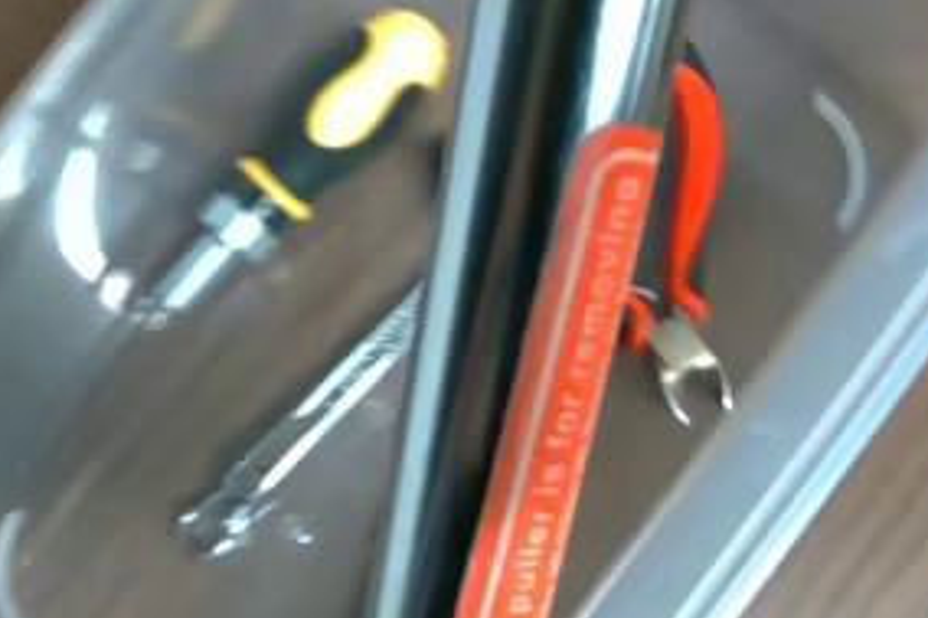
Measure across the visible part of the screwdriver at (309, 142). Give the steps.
Real size ≈ 12.3 cm
Edge pixels: (142, 310), (429, 23)
Apparent size = √((429 − 142)² + (310 − 23)²) = 406 px
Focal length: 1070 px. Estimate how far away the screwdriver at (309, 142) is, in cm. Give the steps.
Depth = focal length × real size / apparent size = 1070 × 12.3 / 406 = 32.4 cm
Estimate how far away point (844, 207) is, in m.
0.309
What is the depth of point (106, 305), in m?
0.330
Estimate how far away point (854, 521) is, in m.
0.298
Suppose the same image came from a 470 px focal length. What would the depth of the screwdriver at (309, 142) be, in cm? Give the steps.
Depth = focal length × real size / apparent size = 470 × 12.3 / 406 = 14.2 cm
